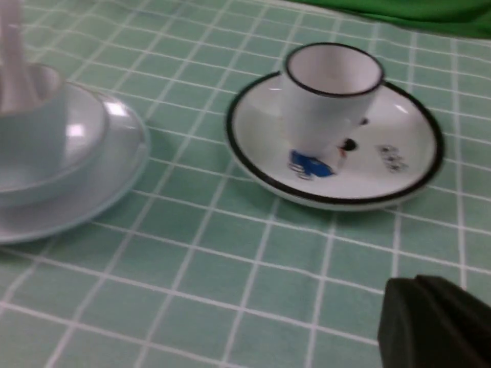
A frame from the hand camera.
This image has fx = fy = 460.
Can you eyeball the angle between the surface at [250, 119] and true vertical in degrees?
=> 58 deg
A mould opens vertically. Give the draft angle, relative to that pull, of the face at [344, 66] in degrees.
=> 53 deg
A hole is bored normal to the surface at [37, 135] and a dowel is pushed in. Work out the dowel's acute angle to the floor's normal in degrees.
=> 89 deg
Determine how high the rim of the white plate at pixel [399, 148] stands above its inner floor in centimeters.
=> 1.8 cm
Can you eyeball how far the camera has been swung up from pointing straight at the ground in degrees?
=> 45 deg
